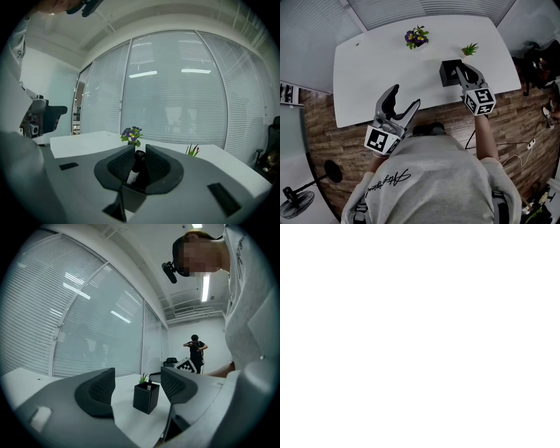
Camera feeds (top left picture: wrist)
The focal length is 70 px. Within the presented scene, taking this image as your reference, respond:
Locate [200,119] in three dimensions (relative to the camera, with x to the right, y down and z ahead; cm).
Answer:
(50.2, 5.5, 44.0)

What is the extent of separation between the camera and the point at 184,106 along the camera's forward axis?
50.1cm

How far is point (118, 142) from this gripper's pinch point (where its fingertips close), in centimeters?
44.9

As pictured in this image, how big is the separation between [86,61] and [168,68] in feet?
7.705

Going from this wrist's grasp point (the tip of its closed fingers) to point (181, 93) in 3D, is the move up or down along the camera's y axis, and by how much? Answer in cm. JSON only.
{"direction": "up", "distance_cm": 22.7}

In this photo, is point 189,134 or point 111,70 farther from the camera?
point 111,70

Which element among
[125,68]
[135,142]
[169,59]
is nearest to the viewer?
[135,142]

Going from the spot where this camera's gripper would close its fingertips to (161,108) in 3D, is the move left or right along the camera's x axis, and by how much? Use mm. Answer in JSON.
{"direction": "right", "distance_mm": 196}

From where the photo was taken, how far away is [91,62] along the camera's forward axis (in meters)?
1.233

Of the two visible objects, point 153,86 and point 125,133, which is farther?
point 153,86

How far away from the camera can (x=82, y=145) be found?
31.7 cm

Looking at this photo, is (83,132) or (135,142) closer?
(135,142)

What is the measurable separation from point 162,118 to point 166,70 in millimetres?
478

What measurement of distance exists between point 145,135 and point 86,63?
2463 mm

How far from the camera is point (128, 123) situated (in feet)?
2.243

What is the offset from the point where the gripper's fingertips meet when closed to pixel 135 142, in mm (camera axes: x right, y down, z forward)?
(-18, 90, 200)

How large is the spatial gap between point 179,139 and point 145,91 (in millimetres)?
548

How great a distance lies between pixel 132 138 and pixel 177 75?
0.658 metres

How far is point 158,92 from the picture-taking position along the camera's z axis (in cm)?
59.4

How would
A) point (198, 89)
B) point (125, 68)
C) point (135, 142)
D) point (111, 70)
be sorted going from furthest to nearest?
point (111, 70) > point (125, 68) > point (198, 89) > point (135, 142)

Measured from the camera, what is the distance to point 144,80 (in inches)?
25.76

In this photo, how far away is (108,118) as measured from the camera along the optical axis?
0.789 meters

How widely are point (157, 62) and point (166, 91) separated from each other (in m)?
0.371

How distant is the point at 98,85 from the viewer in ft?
3.114

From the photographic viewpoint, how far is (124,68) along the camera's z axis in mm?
778

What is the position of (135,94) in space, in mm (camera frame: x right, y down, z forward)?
(-50, -189, 681)

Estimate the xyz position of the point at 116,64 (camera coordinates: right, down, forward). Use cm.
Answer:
(-35.0, -73.1, 84.3)
